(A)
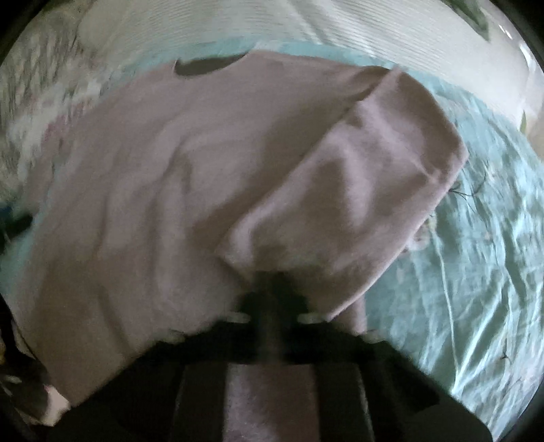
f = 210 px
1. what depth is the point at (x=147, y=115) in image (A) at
25.5 centimetres
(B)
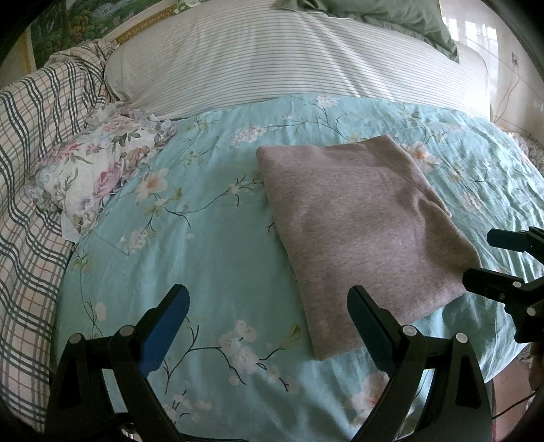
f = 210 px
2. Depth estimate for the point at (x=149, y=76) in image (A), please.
32.2 centimetres
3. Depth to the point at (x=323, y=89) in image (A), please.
23.9 centimetres
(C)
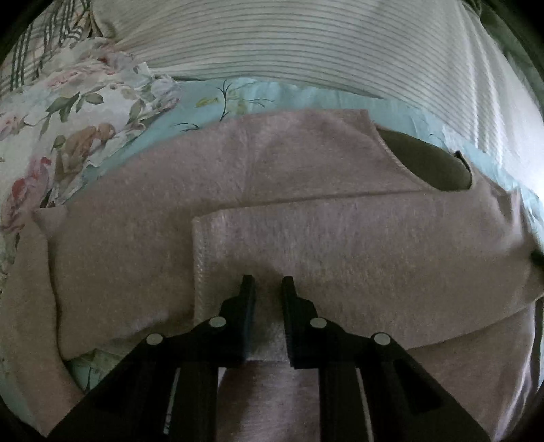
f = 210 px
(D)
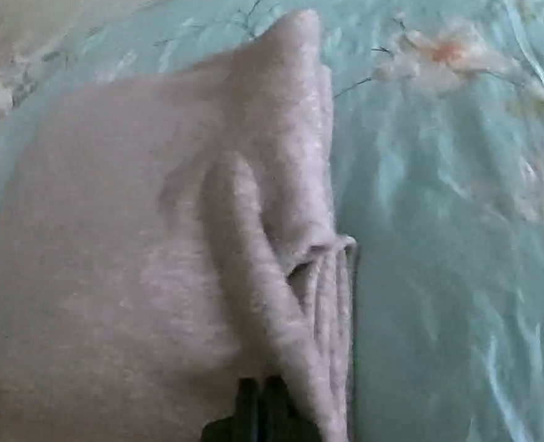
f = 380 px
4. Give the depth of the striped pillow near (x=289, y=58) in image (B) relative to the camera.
41.6 centimetres
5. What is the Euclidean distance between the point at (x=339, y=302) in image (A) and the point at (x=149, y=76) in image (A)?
52.9 centimetres
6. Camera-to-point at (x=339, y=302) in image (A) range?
10.5 centimetres
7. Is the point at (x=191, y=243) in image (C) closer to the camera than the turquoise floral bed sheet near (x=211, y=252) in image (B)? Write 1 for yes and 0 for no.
1
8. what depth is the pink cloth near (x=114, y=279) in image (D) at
14.3 centimetres
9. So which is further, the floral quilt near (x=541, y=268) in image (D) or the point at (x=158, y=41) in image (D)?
The point at (x=158, y=41) in image (D)
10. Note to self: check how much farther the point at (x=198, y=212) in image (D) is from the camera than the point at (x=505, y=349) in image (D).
5.5 centimetres
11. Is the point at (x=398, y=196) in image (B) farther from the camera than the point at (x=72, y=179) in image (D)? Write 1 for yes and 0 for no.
1
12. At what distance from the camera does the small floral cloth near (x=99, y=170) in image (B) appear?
36.8 centimetres
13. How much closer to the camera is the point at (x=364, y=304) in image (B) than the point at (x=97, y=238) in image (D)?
7.1 centimetres
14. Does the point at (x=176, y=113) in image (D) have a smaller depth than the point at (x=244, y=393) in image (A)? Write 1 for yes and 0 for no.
0
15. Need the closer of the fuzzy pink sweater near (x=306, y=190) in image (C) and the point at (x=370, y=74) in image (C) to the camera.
The fuzzy pink sweater near (x=306, y=190) in image (C)
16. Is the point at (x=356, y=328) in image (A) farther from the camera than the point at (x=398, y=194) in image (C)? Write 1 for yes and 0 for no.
0
